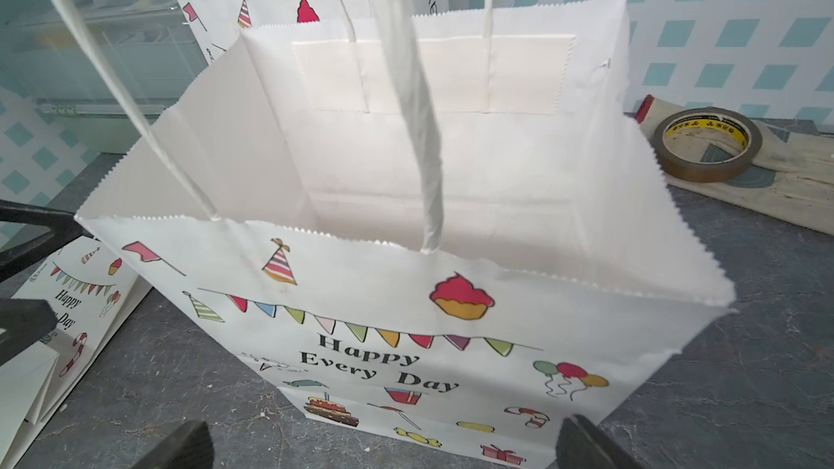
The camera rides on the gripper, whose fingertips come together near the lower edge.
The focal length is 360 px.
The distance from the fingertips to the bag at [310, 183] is 0.24 meters.
